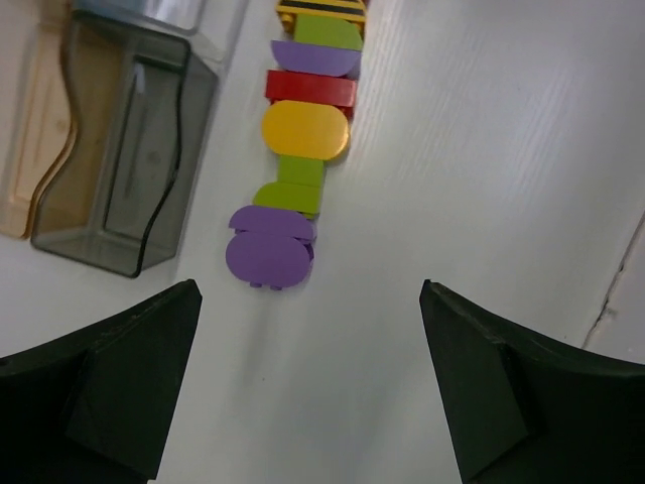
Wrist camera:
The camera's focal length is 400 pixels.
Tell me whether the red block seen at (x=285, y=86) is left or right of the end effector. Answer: Left.
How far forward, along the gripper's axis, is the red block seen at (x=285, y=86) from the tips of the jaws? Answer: 18.0 cm.
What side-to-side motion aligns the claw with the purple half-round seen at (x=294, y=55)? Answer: 1.3 cm to the left.
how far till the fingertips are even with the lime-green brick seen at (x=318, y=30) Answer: 20.3 cm.
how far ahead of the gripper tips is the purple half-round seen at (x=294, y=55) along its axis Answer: 19.3 cm.
